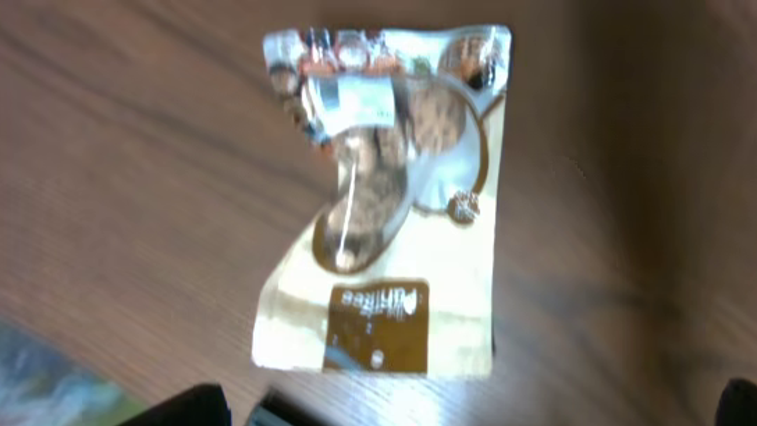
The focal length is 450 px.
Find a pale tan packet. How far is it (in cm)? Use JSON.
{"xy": [375, 301], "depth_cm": 31.3}
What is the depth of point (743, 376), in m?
0.309
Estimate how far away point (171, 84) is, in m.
0.332
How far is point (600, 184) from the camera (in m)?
0.311
